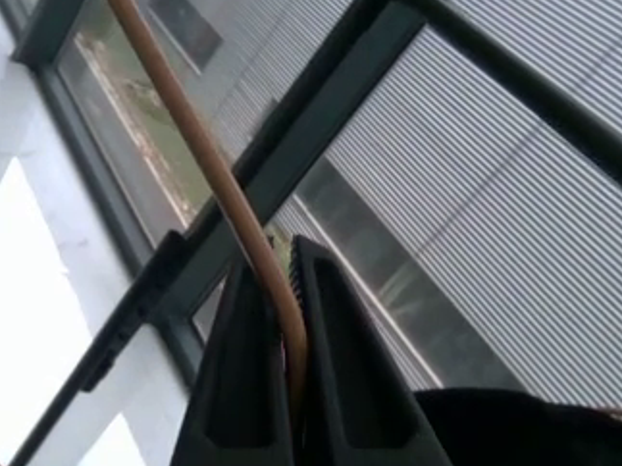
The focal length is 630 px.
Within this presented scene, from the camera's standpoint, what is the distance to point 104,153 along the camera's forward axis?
85.40 inches

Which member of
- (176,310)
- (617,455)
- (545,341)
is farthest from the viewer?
(176,310)

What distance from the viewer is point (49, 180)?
1989 millimetres

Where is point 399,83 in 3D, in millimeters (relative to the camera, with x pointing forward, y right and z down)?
(1503, 199, -343)

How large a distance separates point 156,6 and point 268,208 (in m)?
0.95

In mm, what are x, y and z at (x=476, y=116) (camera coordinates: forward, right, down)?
(1381, 342, -243)

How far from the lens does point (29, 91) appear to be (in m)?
2.34

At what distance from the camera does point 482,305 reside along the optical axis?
4.236 ft

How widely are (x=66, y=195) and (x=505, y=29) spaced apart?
139.7 cm

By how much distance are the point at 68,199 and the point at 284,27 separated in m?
0.89

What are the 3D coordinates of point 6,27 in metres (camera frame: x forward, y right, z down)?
(2.631, -1.333, -0.905)

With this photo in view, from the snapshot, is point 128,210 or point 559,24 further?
point 128,210

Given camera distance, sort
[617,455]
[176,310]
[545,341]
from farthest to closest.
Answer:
[176,310], [545,341], [617,455]

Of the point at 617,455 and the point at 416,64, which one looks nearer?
the point at 617,455

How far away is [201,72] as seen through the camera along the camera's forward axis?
1.91m

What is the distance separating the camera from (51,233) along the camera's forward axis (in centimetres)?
179.0

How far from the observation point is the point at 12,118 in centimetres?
211.7

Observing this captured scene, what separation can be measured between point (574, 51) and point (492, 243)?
38.6 cm

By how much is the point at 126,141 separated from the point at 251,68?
0.59m

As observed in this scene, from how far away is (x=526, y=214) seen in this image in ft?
4.19

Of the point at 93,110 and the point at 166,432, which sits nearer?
the point at 166,432

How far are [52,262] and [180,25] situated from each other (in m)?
0.87

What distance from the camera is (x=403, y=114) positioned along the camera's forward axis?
1479 mm
